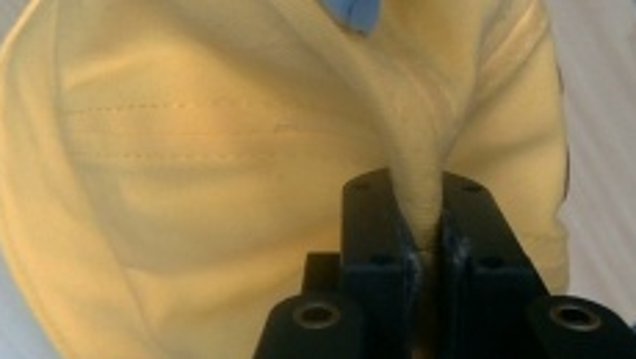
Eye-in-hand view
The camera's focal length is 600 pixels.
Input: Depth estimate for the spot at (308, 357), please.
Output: 0.064 metres
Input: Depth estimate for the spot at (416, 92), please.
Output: 0.097 metres
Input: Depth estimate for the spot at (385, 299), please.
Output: 0.078 metres
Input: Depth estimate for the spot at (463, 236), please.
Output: 0.085 metres
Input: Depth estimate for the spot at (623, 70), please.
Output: 0.418 metres
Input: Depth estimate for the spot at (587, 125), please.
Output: 0.403 metres
